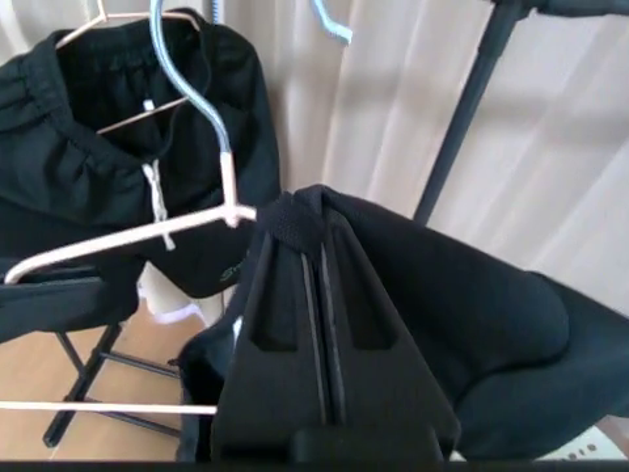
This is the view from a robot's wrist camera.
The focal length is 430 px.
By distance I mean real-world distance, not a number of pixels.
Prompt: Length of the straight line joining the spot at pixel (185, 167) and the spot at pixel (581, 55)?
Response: approx. 592 mm

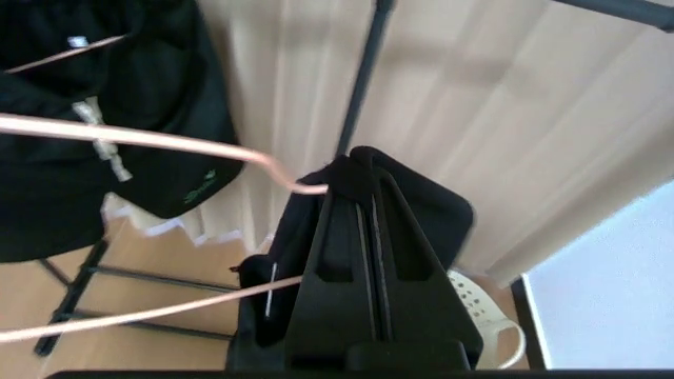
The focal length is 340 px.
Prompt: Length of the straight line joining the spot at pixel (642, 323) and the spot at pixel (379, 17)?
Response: approx. 1024 mm

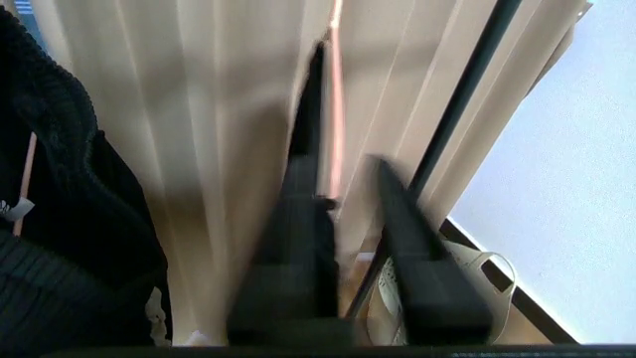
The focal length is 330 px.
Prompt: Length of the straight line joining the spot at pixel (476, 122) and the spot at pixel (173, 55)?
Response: approx. 1008 mm

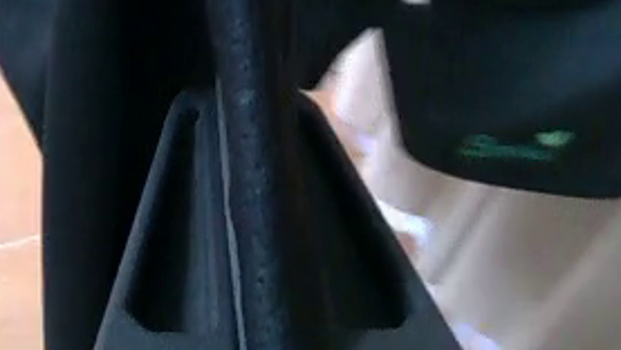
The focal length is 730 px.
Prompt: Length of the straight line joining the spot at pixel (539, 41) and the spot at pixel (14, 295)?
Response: approx. 892 mm

